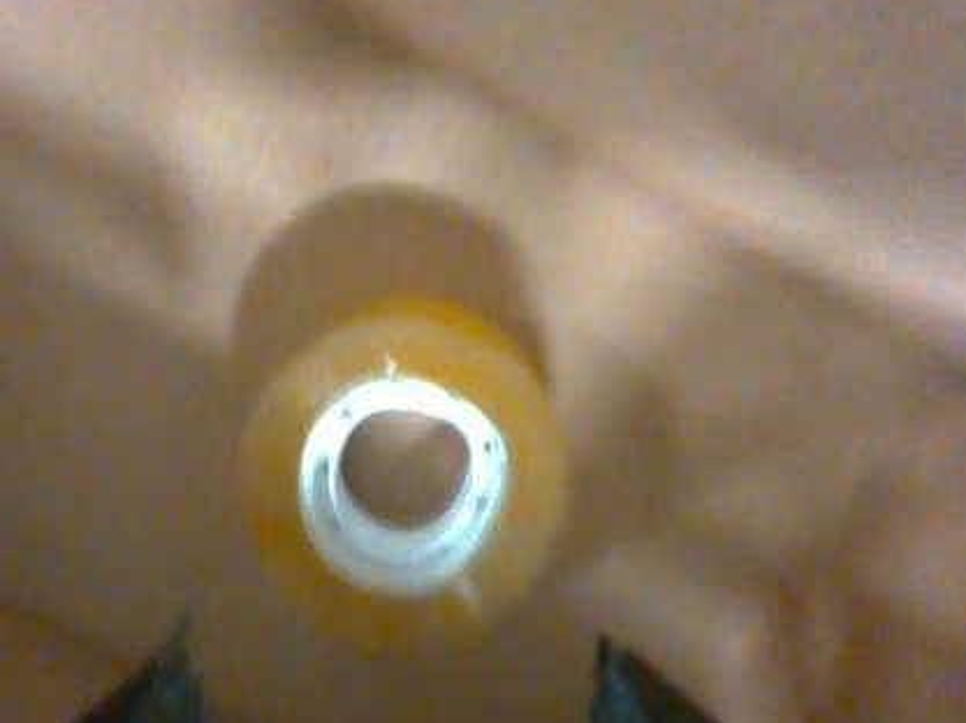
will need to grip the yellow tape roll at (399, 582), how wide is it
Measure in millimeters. 58 millimeters
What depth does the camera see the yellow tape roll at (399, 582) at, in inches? 5.6 inches
